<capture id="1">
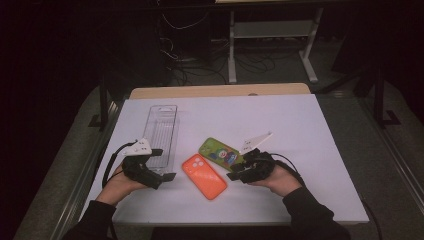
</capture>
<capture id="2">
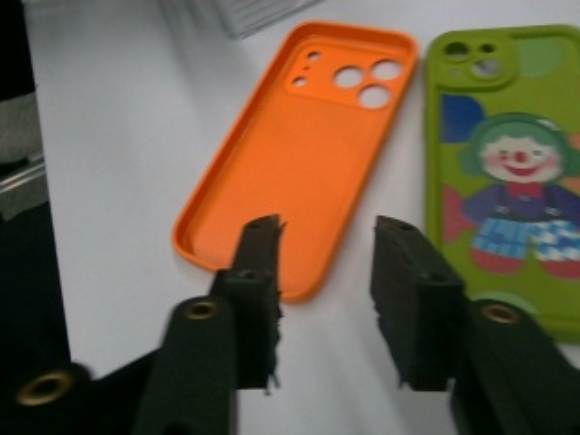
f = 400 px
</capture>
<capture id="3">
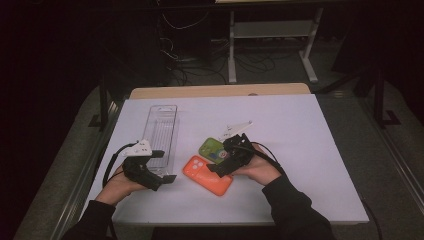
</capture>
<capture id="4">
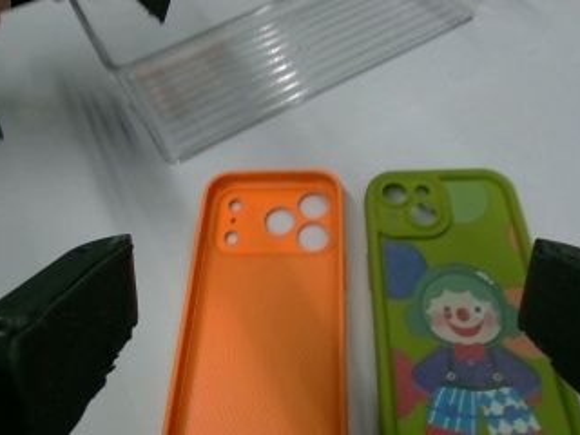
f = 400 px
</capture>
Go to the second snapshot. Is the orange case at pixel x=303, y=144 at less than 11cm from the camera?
No.
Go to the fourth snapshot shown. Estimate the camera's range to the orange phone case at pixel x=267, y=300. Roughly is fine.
19cm.
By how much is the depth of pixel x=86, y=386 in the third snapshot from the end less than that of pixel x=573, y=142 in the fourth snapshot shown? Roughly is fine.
17cm.
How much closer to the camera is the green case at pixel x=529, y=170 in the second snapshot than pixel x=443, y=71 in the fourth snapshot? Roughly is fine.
10cm.
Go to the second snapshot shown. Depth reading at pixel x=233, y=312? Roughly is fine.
7cm.
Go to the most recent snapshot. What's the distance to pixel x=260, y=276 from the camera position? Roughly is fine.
20cm.
